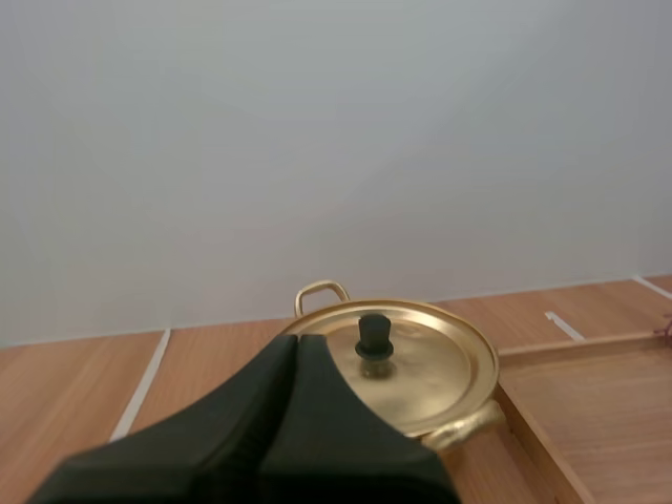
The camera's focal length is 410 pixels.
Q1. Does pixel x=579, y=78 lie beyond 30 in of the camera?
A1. no

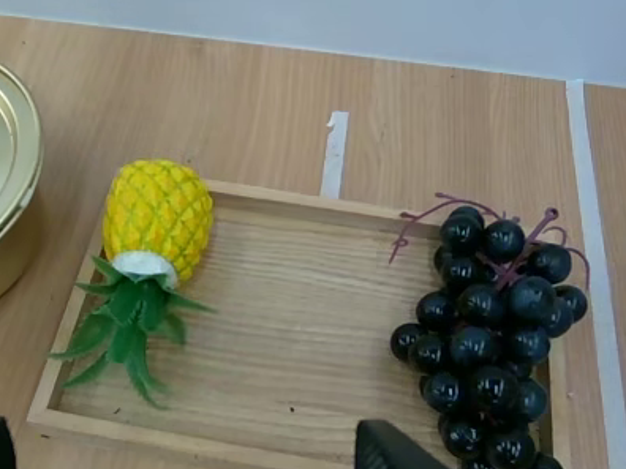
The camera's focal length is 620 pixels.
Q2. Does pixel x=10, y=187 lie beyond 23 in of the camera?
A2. no

